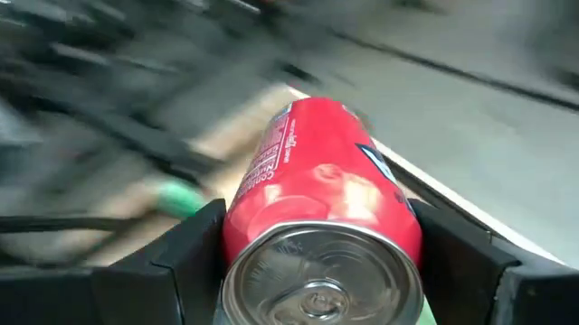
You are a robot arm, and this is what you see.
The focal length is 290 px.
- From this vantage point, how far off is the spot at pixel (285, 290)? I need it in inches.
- 3.2 in
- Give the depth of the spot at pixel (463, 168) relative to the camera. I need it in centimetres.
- 151.1 cm
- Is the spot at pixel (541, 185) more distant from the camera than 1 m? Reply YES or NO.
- YES
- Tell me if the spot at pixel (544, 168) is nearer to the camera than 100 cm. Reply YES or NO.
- NO
